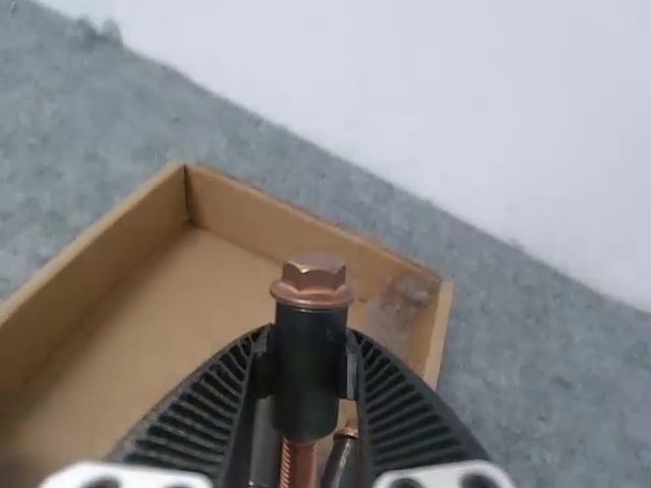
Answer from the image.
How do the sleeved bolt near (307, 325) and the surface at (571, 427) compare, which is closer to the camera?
The sleeved bolt near (307, 325).

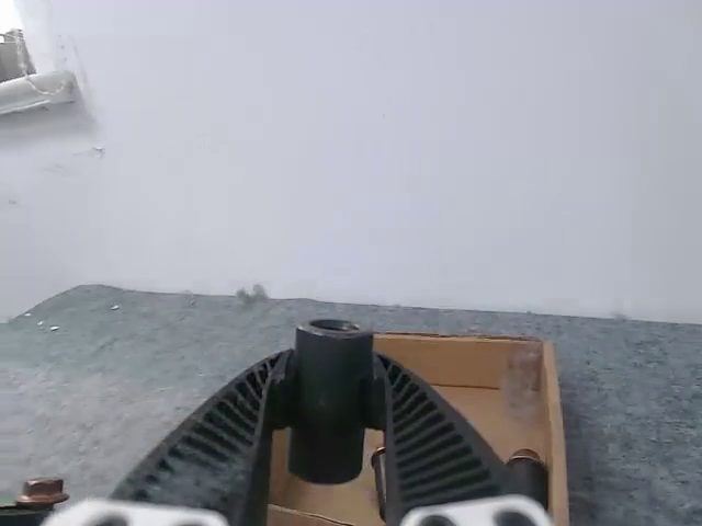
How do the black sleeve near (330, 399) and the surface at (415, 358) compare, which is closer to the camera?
The black sleeve near (330, 399).

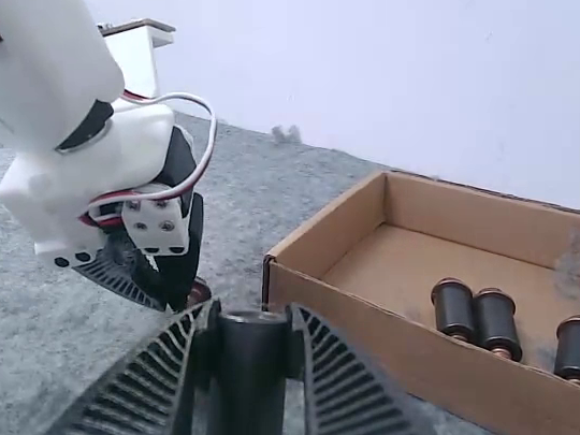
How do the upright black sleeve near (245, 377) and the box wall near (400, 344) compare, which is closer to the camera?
The upright black sleeve.

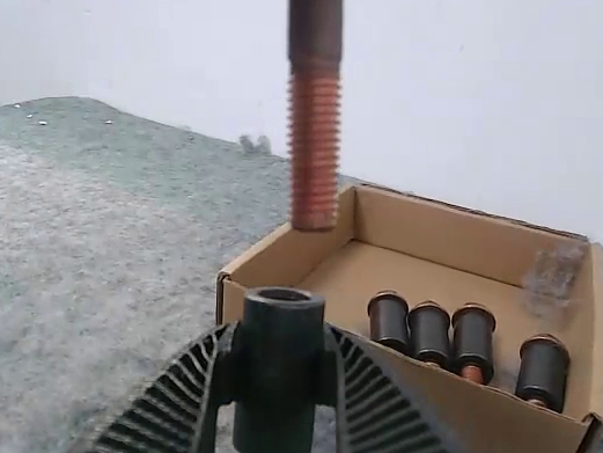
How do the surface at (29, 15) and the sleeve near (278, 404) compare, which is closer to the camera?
The sleeve near (278, 404).

